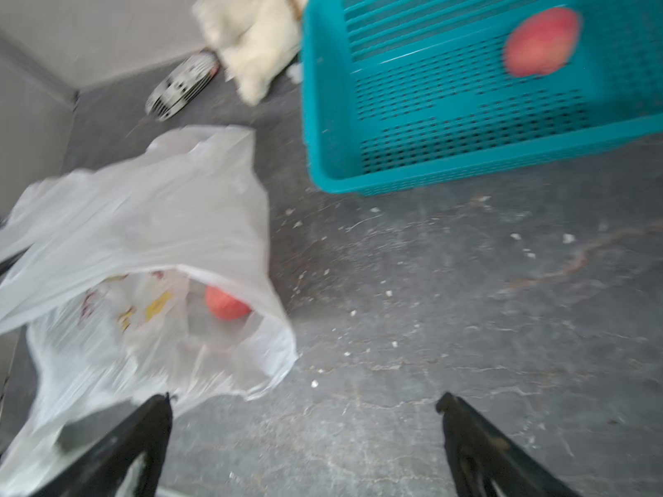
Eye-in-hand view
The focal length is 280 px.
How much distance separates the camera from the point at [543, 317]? 31.5cm.
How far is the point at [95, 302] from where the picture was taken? 26.1cm.
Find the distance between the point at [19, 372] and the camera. 47.9cm.
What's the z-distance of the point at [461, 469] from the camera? 8.7cm.
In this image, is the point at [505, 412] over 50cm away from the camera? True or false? False.
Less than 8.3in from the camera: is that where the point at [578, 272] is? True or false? False.
